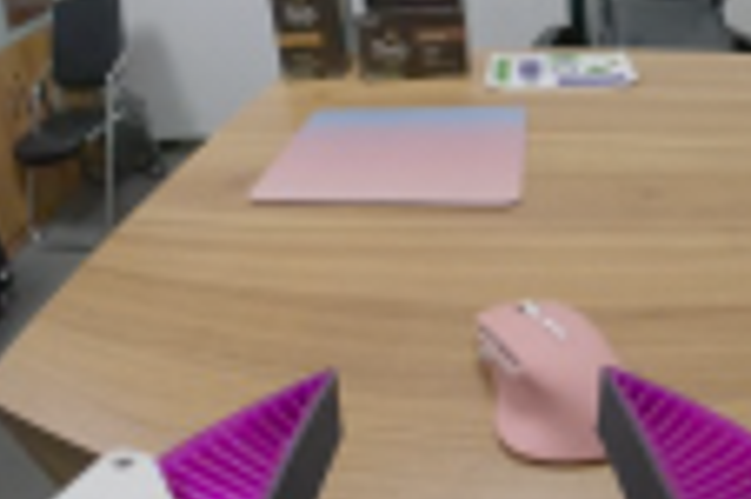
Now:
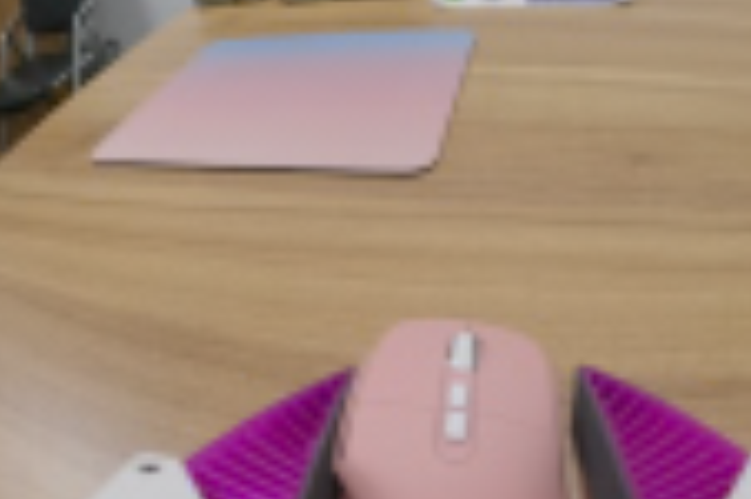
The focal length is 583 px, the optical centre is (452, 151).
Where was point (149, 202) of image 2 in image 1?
[316, 227]
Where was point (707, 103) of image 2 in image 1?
[693, 156]
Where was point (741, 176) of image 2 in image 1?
[715, 201]
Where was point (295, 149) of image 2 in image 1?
[420, 191]
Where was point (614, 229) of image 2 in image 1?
[638, 233]
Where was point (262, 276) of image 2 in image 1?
[423, 267]
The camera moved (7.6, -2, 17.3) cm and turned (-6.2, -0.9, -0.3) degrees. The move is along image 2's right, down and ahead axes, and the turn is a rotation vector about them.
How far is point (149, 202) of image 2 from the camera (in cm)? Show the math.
In image 1: (316, 227)
Lens distortion: too large to triangulate
Depth ≈ 32.0 cm
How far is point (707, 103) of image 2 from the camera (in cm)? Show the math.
In image 1: (693, 156)
Lens distortion: too large to triangulate
Depth ≈ 36.6 cm
